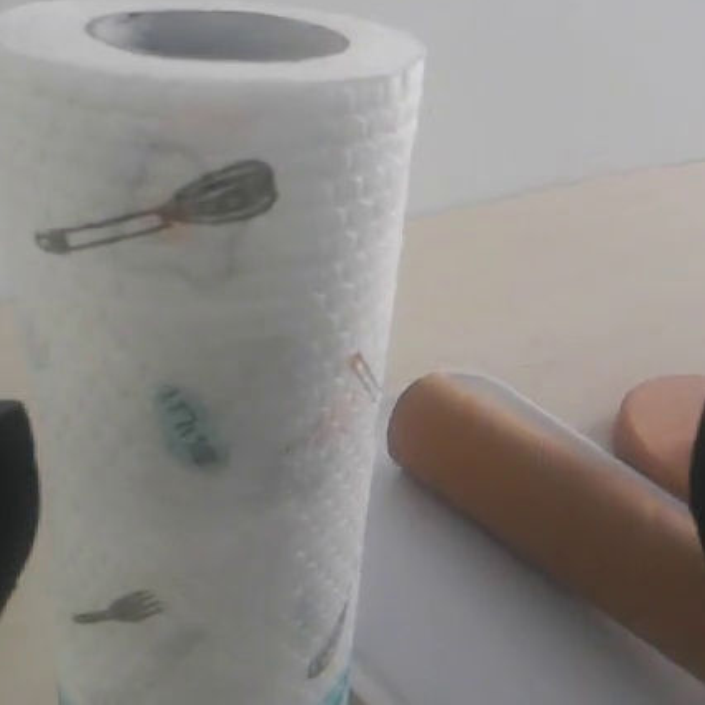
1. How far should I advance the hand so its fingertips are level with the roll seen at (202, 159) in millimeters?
About 29mm
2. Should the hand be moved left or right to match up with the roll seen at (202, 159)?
Left
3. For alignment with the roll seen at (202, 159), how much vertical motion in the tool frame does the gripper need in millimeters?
Up: 43mm
